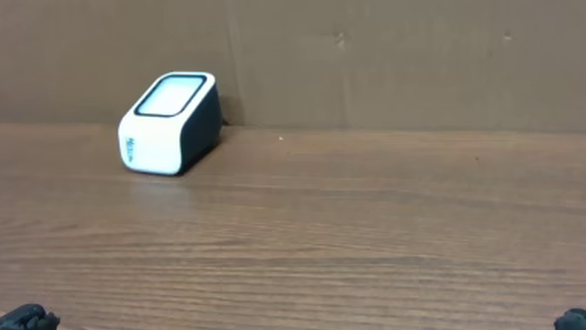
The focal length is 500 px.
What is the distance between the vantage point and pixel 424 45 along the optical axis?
1.872ft

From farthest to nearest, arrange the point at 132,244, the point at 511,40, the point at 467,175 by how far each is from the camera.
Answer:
the point at 511,40
the point at 467,175
the point at 132,244

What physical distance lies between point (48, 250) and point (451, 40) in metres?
0.475

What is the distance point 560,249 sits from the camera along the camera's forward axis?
1.255ft

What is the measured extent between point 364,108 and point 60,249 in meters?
0.378

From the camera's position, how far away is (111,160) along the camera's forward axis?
655 millimetres

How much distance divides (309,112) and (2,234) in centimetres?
37.5

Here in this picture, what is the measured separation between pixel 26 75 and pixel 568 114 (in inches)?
31.79

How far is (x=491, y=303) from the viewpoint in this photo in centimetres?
34.4

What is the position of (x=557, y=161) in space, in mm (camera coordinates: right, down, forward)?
(276, -3, 505)

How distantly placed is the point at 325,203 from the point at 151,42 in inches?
14.77

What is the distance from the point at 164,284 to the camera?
0.412m

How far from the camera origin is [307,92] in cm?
64.9

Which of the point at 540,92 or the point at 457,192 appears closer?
the point at 457,192

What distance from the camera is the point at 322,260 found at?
0.413m

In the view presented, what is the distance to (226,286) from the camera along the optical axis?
1.310 feet

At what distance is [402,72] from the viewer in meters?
0.594

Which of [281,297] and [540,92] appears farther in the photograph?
[540,92]

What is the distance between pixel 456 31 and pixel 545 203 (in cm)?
22.1

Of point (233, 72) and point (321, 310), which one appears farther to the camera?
point (233, 72)

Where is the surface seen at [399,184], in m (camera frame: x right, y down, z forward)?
(0.109, 0.020, 0.505)

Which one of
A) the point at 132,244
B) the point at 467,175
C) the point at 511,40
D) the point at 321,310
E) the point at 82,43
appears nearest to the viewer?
the point at 321,310

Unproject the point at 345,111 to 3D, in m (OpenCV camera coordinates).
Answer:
(0.070, -0.070, 0.644)
